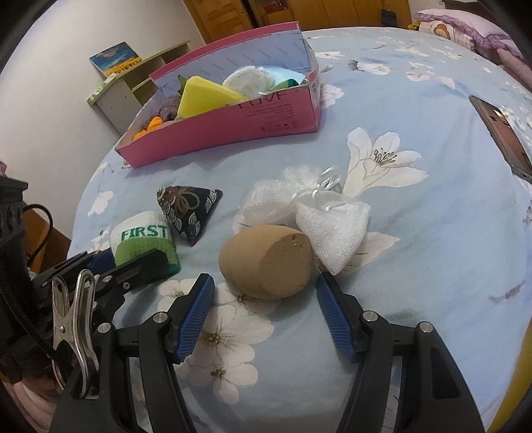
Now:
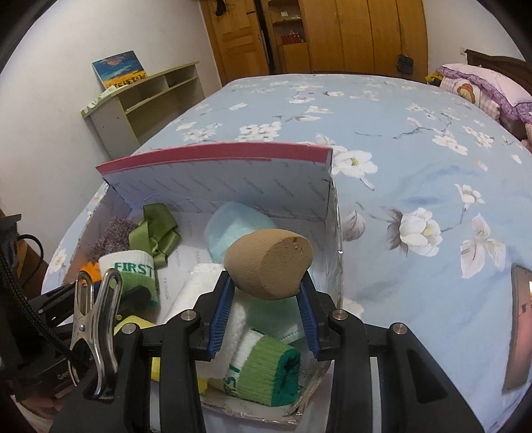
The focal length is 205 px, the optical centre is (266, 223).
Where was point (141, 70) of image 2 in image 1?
[136, 56]
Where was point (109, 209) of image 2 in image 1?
[158, 104]
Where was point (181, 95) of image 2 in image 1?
hidden
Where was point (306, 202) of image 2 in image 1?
[295, 57]
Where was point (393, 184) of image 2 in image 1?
[355, 58]
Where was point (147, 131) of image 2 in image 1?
hidden
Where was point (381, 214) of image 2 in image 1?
[345, 63]
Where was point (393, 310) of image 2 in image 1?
[361, 87]
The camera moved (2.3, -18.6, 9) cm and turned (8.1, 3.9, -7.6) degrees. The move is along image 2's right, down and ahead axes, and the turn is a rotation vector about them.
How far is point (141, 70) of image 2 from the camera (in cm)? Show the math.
Same point in image 1: (136, 56)
Lens distortion: too large to triangulate
Depth by eye ≈ 118.0 cm
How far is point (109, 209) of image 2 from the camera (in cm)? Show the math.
Same point in image 1: (158, 104)
Lens distortion: too large to triangulate
Depth by eye ≈ 22.1 cm
